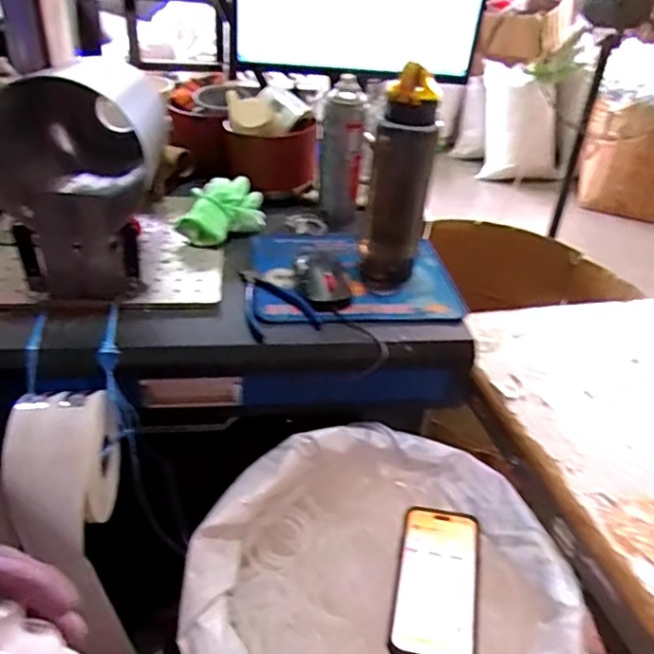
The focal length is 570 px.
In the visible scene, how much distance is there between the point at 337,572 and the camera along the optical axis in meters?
0.606

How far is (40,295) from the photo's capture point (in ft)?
2.113

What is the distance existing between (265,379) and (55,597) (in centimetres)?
35.4

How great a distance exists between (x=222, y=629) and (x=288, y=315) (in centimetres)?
33.2

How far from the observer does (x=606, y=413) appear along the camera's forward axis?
2.246ft

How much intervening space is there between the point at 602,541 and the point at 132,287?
0.549 m

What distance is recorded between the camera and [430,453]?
0.659m

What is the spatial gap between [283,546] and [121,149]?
2.048 ft

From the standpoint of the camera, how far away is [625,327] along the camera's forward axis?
828 mm

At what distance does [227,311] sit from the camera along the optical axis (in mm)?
649

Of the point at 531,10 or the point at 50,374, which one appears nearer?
the point at 50,374

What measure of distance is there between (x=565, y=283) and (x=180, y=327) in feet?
3.442

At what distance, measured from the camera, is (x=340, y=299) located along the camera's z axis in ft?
2.212

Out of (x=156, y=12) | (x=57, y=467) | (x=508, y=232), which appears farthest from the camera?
(x=156, y=12)

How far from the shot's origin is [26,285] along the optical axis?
0.645m

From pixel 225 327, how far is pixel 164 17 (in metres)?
1.872

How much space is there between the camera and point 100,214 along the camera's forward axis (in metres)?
0.634

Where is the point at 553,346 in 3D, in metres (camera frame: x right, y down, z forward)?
(0.313, 0.028, 0.787)

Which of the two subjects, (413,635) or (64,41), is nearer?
(413,635)

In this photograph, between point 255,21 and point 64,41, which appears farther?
point 255,21

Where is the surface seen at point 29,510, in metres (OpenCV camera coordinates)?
(-0.260, 0.160, 0.502)

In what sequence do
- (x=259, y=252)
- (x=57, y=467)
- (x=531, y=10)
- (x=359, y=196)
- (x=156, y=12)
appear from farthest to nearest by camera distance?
(x=531, y=10)
(x=156, y=12)
(x=359, y=196)
(x=259, y=252)
(x=57, y=467)

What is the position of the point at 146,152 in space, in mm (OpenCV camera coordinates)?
(-247, -239, 787)
